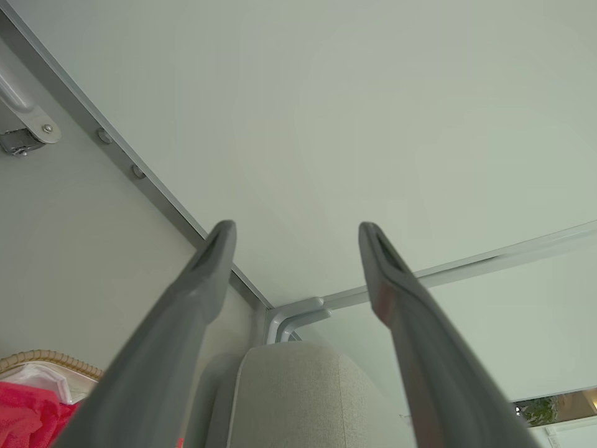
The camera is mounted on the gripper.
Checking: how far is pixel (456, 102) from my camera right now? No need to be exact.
Around 0.53 m.
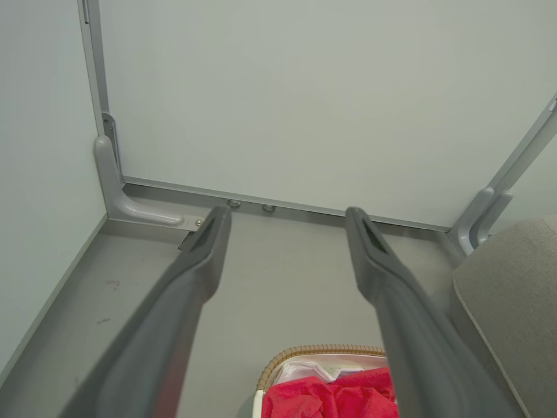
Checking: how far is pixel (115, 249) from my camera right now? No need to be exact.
Around 0.63 m.
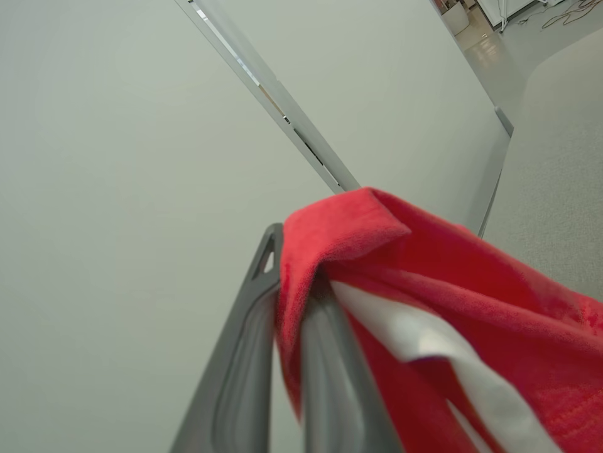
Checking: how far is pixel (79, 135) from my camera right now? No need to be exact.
Around 0.42 m.
